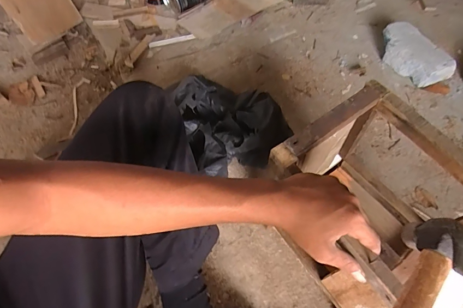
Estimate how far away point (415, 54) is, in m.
0.886
